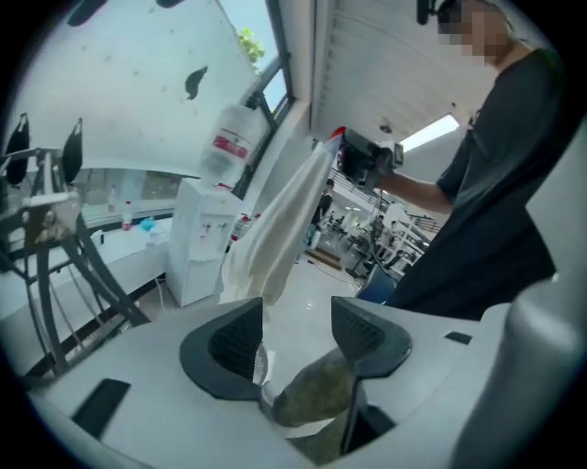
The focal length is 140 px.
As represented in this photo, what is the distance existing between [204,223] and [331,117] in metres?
3.17

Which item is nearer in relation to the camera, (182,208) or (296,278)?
(182,208)

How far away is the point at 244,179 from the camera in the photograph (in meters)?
2.18

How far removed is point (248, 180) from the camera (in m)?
2.21

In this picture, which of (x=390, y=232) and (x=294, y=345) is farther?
(x=390, y=232)

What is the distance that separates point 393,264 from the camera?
3.22m

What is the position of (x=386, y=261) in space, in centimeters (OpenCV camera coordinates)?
(243.5, 78.9, 331.3)

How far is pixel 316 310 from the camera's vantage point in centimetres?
149.0

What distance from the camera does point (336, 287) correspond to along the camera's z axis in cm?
228.8

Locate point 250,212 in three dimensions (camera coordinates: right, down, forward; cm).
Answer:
(-78.6, -35.4, 231.0)

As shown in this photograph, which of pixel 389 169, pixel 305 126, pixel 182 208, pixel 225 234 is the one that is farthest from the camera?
pixel 305 126

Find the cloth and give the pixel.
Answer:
(280,228)

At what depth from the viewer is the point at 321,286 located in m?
2.10

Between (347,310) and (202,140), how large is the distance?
1.55 m

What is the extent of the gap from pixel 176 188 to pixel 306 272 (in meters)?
2.13

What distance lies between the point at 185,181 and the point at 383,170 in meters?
0.91

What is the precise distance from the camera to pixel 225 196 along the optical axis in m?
0.69

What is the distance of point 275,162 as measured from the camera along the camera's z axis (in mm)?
2139
